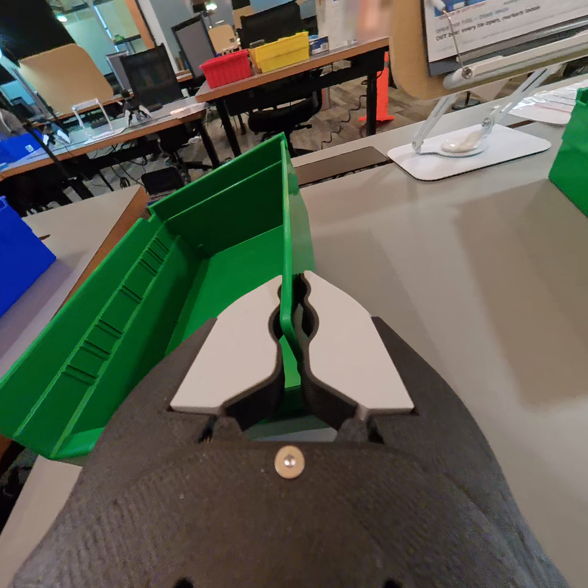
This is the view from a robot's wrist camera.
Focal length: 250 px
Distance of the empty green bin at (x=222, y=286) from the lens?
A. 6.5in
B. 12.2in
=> B. 12.2in
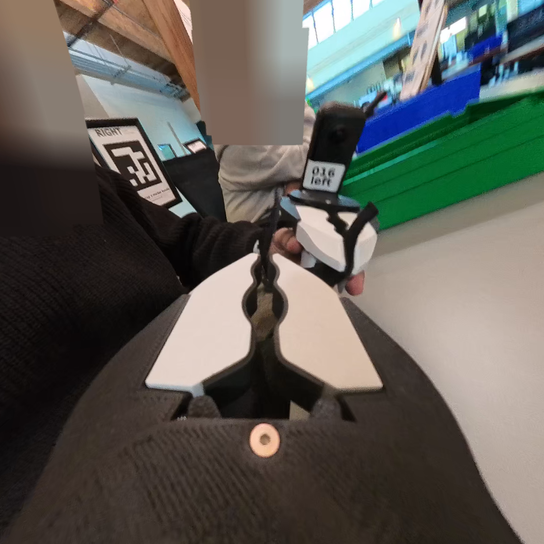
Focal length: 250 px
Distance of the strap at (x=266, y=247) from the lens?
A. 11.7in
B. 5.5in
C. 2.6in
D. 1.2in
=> B. 5.5in
